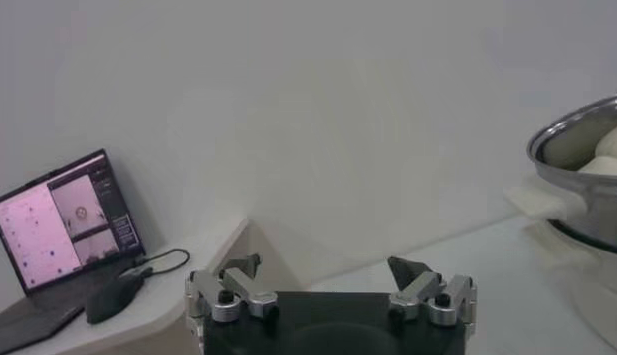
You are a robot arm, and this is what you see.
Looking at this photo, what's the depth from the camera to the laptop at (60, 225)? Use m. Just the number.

0.759

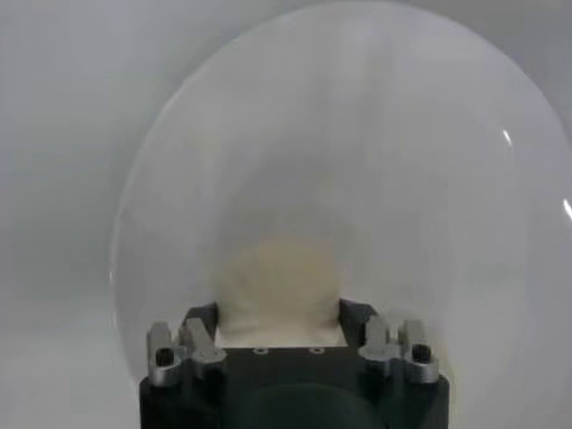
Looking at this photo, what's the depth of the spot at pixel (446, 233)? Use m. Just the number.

0.269

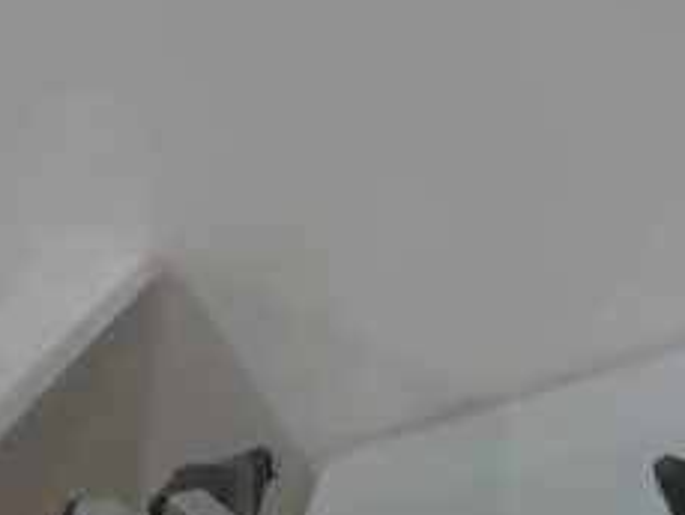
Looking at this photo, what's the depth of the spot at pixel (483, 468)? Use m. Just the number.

0.677

